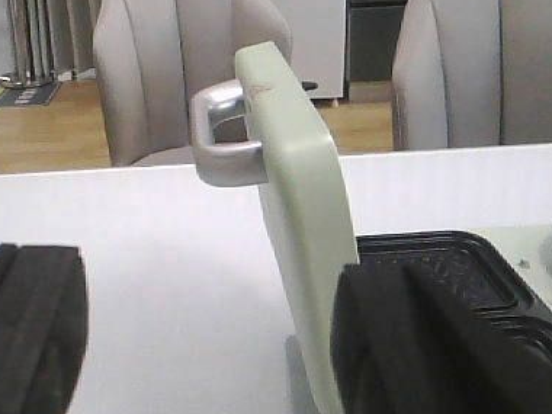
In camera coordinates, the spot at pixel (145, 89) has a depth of 171 centimeters.
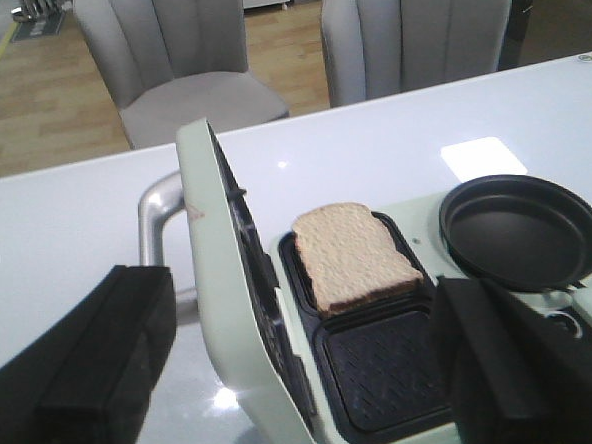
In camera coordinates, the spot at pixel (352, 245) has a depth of 52 centimeters.
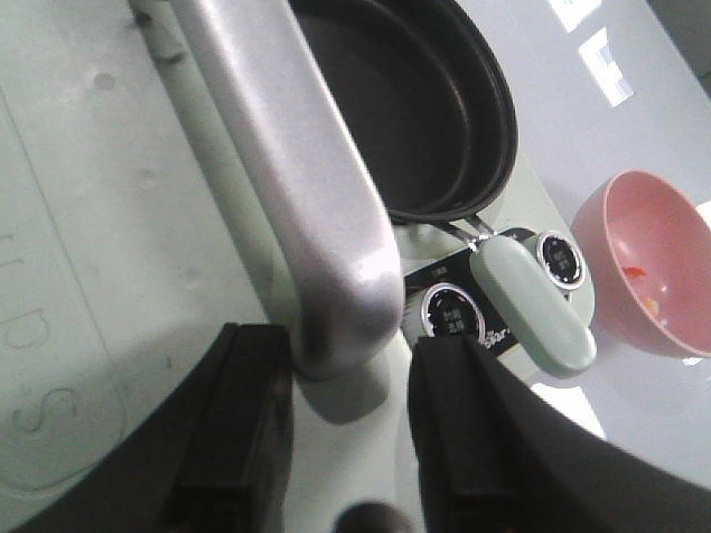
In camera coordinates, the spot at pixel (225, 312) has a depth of 13 centimeters.
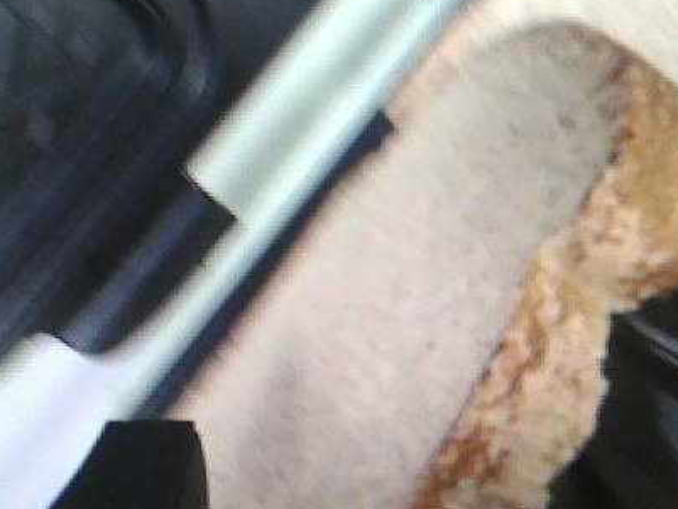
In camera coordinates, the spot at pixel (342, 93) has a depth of 22 centimeters.
